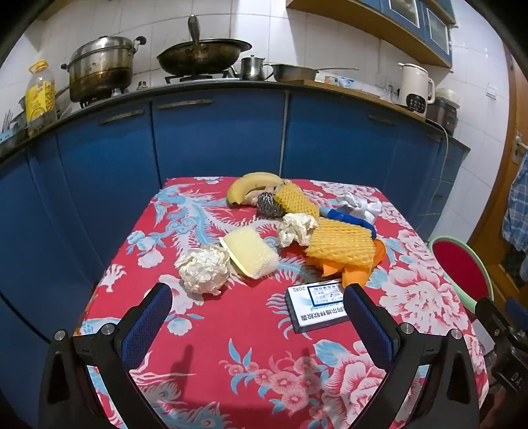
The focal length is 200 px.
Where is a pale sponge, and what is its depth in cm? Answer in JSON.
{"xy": [250, 252], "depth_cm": 25.8}
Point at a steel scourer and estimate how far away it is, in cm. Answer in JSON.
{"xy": [269, 204], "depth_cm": 33.6}
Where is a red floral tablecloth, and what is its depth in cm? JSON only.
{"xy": [231, 330], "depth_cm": 19.0}
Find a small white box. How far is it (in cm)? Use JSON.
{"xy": [317, 305], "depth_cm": 19.5}
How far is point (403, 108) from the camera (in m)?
0.527
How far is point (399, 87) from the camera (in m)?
0.908
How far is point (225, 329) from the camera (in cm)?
19.0
